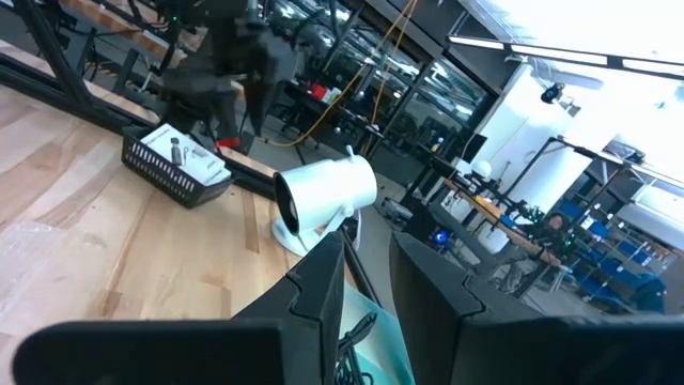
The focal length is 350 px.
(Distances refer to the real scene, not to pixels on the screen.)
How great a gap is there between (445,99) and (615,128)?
6.275 ft

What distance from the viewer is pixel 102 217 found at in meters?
0.40

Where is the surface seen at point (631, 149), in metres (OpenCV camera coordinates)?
(3.384, -0.493, 4.014)

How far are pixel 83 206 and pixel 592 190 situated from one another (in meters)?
4.86

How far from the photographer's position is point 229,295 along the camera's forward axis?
1.329ft

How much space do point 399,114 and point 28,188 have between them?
425.1 centimetres

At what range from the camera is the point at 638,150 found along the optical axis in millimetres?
3984

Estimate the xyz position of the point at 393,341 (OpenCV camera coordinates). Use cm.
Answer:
(6.7, 19.0, 43.9)

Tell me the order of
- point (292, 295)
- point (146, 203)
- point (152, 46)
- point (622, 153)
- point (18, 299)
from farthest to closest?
point (622, 153)
point (152, 46)
point (146, 203)
point (18, 299)
point (292, 295)

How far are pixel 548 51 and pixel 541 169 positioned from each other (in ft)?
3.97

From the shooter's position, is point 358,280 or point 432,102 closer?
point 358,280

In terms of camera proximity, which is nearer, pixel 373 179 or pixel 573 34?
pixel 373 179

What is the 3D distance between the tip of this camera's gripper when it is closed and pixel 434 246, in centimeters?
344.7

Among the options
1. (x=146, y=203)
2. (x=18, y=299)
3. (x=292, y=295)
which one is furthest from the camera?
(x=146, y=203)

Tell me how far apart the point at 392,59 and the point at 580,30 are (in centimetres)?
190.4

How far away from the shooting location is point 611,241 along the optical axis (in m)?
4.12

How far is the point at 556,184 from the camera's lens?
3712 mm

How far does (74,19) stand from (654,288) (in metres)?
5.49

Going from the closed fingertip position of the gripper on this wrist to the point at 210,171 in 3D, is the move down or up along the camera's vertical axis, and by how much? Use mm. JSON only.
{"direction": "up", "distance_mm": 49}

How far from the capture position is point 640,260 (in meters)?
3.96

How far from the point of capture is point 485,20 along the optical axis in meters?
4.17

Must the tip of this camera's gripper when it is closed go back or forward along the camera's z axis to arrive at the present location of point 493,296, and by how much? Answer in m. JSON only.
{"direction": "back", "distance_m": 0.043}

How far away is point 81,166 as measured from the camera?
0.46 meters

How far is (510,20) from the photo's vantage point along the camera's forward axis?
12.977 ft

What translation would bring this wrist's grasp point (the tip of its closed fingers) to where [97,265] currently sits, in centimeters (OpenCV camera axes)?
(-24.9, 5.4, 22.9)

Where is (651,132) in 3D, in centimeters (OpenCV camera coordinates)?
(338.5, -64.7, 375.3)

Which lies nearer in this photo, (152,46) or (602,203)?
(152,46)
